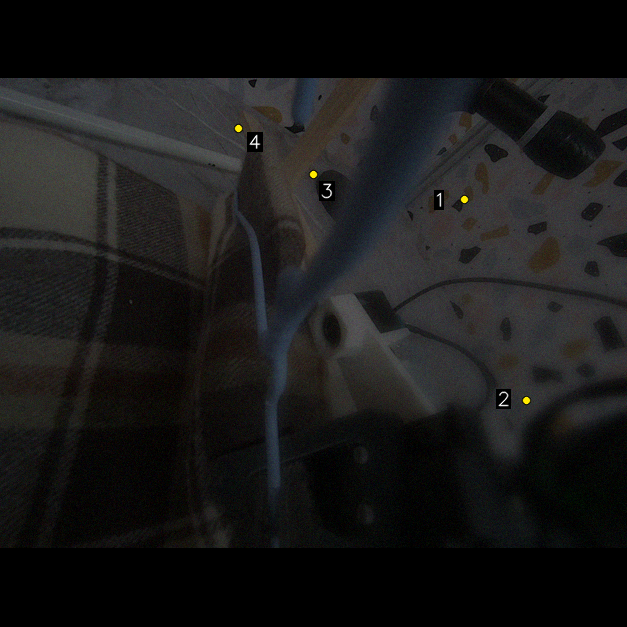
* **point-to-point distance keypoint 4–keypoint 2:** 68 centimeters
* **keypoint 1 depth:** 70 centimeters
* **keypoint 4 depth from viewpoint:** 37 centimeters
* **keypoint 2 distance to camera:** 61 centimeters
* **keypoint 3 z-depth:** 46 centimeters
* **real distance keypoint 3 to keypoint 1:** 42 centimeters
